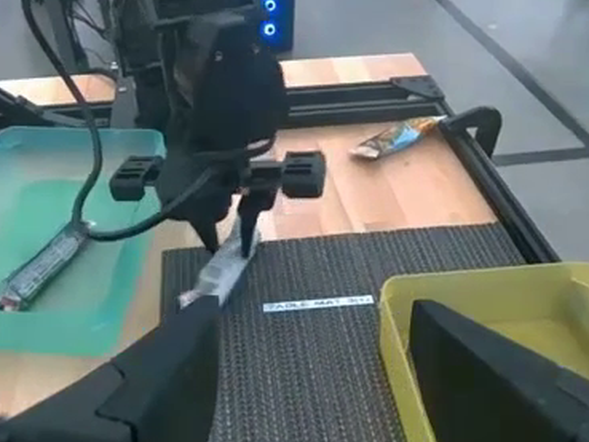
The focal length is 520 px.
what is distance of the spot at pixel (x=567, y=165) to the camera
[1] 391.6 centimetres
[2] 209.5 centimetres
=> 2
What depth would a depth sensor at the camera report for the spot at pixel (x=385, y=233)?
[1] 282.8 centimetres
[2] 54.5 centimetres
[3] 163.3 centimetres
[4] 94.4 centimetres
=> 2
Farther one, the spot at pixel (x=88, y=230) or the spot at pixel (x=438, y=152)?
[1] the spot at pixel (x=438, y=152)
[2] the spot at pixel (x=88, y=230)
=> 1
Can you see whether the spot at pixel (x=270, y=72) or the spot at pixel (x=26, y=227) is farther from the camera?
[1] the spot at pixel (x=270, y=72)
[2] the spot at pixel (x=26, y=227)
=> 2
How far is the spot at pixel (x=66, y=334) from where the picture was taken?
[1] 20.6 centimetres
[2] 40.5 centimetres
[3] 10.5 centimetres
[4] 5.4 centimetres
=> 2
